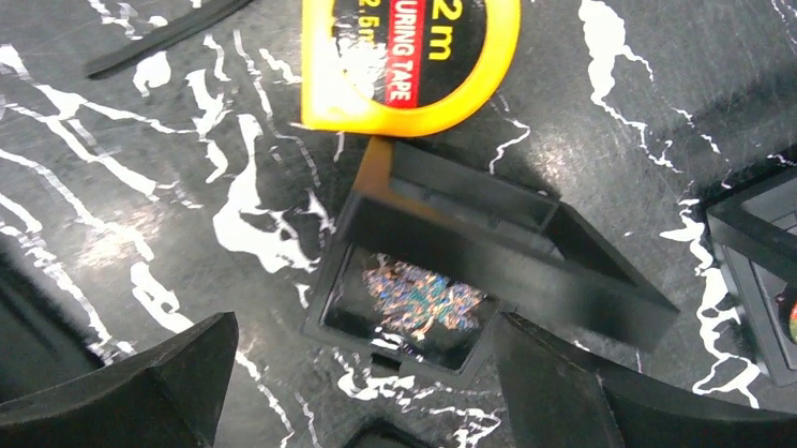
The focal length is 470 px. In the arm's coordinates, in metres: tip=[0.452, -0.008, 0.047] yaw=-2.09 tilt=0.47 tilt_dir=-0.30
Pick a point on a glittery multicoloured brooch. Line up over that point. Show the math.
Glittery multicoloured brooch: pixel (418, 297)
Going straight down, the gripper lands at: (369, 296)
Error right in the image ≈ 0.017 m
Error up in the image ≈ 0.003 m
Image right, in the arm's axes = (cos(yaw), sin(yaw)) = (cos(-2.09), sin(-2.09)) = (-0.496, -0.868)
Image up, in the arm's axes = (-sin(yaw), cos(yaw)) = (0.868, -0.496)
Move = error right × image right + error up × image up = 0.017 × (-0.496, -0.868) + 0.003 × (0.868, -0.496) = (-0.006, -0.016) m
Goal = tip + move = (0.452, -0.008) + (-0.006, -0.016) = (0.446, -0.024) m
Length of the move = √((-0.006)² + (-0.016)²) = 0.017 m
Already lined up (within 0.02 m)? 0.017 < 0.02, so yes
